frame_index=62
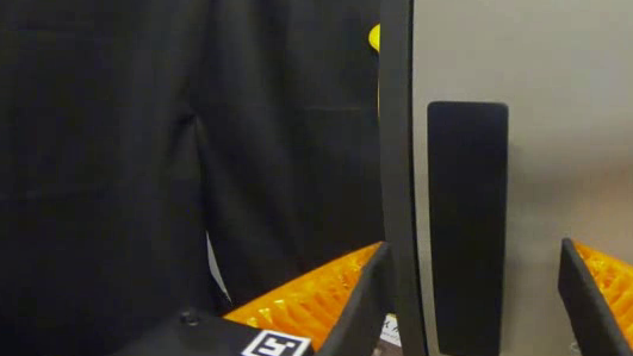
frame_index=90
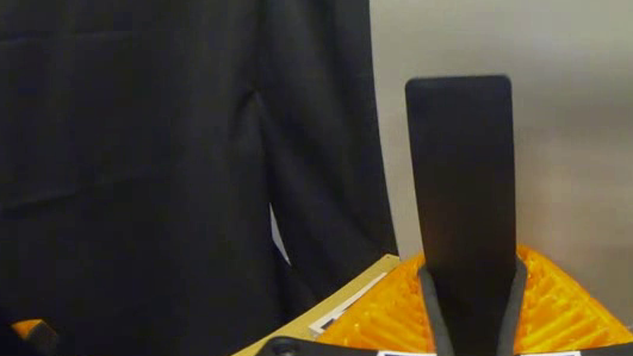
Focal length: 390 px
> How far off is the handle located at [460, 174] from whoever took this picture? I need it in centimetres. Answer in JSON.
{"estimate_cm": 11.3}
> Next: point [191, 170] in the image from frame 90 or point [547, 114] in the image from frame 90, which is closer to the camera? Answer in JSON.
{"estimate": "point [547, 114] in the image from frame 90"}
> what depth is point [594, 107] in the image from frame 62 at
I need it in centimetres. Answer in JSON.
{"estimate_cm": 12.1}
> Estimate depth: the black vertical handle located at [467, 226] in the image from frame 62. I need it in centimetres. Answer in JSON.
{"estimate_cm": 14.9}
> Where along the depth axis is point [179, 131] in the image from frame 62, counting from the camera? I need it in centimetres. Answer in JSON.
{"estimate_cm": 97.7}
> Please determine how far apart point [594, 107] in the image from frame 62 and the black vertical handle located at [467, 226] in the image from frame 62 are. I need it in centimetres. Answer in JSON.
{"estimate_cm": 7.9}
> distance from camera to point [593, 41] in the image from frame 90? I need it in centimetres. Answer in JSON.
{"estimate_cm": 10.5}
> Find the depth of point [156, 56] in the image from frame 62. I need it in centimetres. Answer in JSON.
{"estimate_cm": 96.5}
